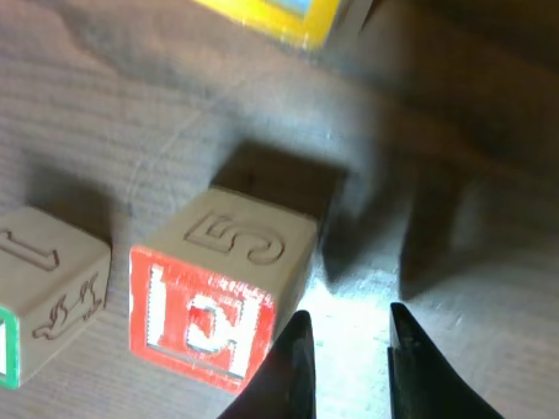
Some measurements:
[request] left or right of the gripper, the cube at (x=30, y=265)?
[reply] From what I can see, left.
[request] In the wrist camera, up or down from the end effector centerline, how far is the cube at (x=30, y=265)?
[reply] A correction of 1.3 cm up.
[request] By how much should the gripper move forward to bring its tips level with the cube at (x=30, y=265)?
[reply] 1.1 cm ahead.
